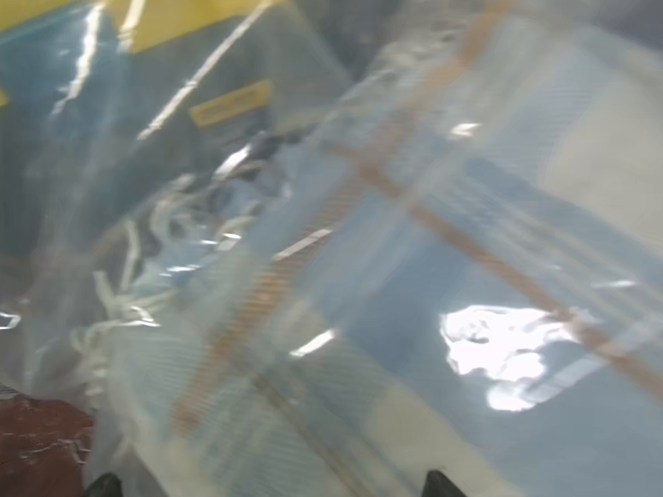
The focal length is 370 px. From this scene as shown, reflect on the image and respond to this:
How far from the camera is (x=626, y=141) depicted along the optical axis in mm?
145

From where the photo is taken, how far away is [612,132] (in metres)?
0.146

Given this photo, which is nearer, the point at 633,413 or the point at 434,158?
the point at 633,413

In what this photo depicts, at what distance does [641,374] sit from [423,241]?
0.237 feet

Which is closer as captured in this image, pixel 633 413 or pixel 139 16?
pixel 633 413

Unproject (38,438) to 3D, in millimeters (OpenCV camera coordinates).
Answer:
(-205, 125, 223)

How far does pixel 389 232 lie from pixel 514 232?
41 millimetres

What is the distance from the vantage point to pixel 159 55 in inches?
7.14

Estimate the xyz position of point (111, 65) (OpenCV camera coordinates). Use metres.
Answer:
(-0.110, -0.085, 0.176)

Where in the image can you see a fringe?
(130, 307)

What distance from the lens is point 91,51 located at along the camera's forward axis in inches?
6.64

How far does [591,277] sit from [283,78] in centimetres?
16.4

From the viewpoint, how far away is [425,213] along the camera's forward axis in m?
0.151

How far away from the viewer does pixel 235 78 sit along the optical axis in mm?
207

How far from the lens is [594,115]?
5.81 inches

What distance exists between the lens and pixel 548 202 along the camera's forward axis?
0.463 feet

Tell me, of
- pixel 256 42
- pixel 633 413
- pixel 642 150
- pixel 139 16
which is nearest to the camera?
pixel 633 413

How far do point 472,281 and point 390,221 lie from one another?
3.7 centimetres
